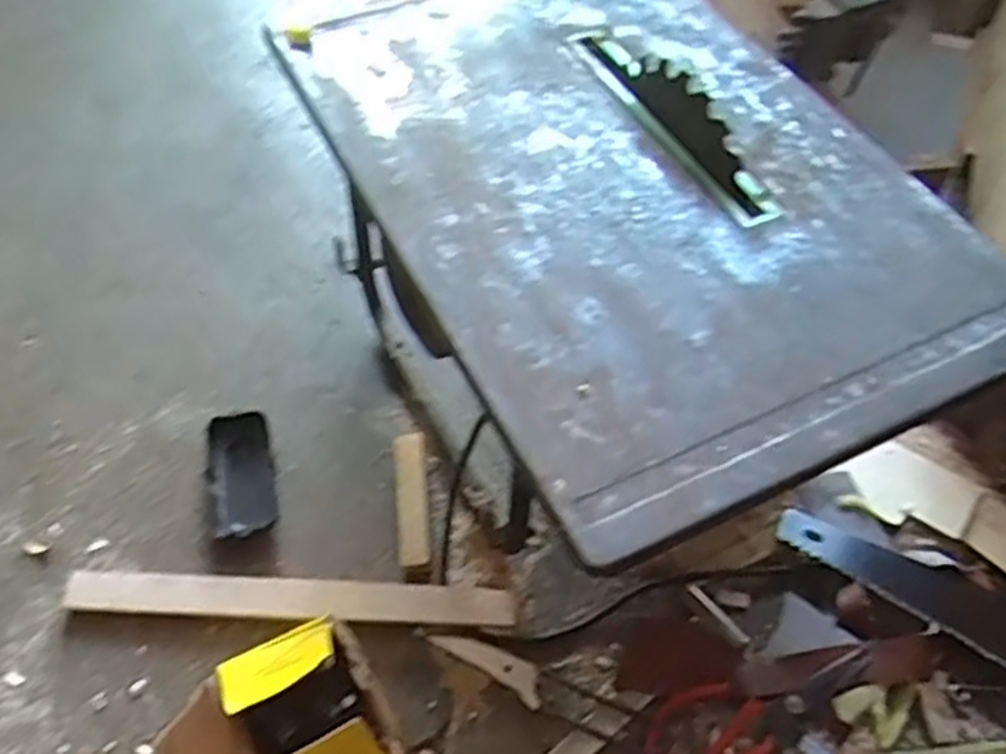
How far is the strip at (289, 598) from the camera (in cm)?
61.2
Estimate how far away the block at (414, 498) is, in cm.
66.1
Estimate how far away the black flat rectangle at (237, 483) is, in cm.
67.4
